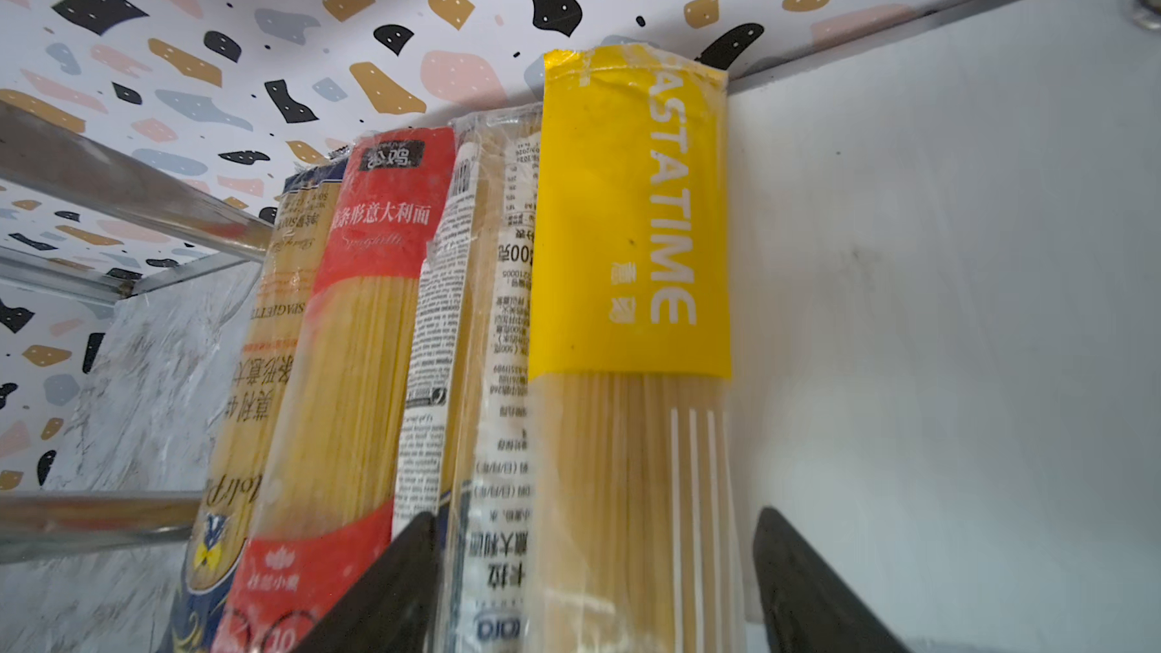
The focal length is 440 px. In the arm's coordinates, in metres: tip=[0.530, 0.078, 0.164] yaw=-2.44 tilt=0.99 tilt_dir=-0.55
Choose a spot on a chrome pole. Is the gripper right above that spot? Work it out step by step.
Chrome pole: at (155, 515)
Where the gripper would land: (649, 526)
Error right in the picture ≈ -0.268 m
Error up in the picture ≈ 0.003 m
Picture right, in the arm's axes = (cos(yaw), sin(yaw)) = (cos(-2.44), sin(-2.44)) = (-0.764, -0.645)
Picture up, in the arm's axes = (-sin(yaw), cos(yaw)) = (0.645, -0.764)
Move = error right × picture right + error up × picture up = -0.268 × (-0.764, -0.645) + 0.003 × (0.645, -0.764) = (0.207, 0.171) m
Goal = tip + move = (0.530, 0.078) + (0.207, 0.171) = (0.737, 0.249) m
Length of the move = √(0.207² + 0.171²) = 0.268 m
Lined up (within 0.02 m)? 0.268 ≥ 0.02, so no
